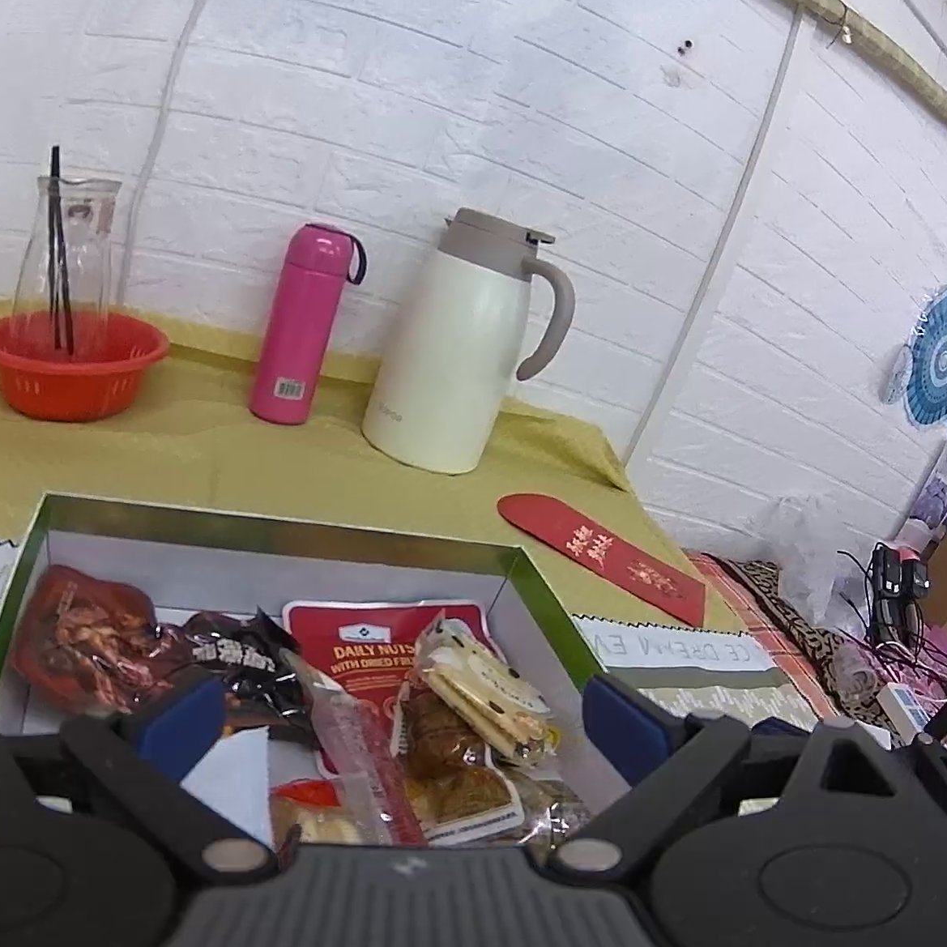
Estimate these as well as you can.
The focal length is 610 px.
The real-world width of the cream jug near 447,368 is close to 142 mm.
